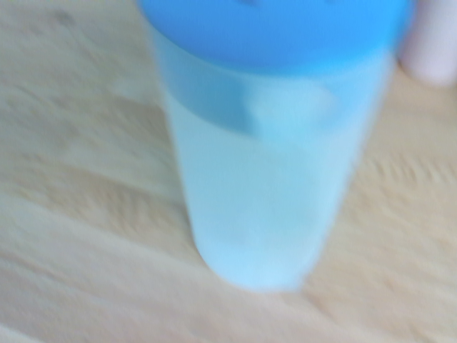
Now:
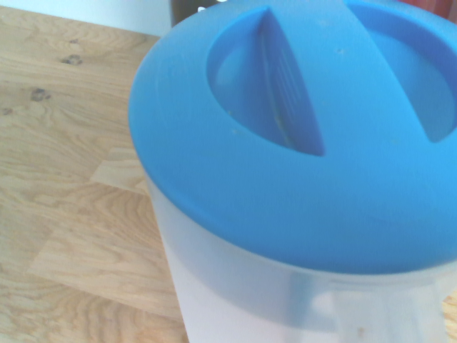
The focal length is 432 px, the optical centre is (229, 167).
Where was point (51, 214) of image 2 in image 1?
[79, 119]
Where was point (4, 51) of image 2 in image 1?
out of view
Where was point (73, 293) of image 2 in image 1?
[98, 179]
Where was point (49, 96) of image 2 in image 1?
[74, 20]
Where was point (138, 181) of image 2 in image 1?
[151, 96]
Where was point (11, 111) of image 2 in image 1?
[41, 32]
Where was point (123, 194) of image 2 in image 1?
[139, 106]
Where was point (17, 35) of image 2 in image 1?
out of view
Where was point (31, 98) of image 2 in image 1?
[58, 22]
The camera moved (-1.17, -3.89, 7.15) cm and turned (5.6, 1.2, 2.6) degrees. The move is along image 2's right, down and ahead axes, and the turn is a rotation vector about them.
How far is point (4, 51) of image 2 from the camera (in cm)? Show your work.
Match in image 1: out of view, so can't triangulate
Depth ~ 51.9 cm
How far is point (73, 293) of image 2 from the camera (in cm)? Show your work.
Match in image 1: (98, 179)
Lens distortion: small
Without the rotation = (98, 179) rotated by (-5.6, -1.2, -2.6) degrees = (89, 228)
Shift in y = 228 - 293 = -65 px
Pixels from centre = 228 - 167 = 61 px
Depth = (focal length * move down - pixels from centre * move ahead) / shift = (432 * (-3.89) - 61 * 7.15) / (-65) = (-1680.48 - 436.15) / (-65) = -2116.63 / (-65) = 32.6 cm
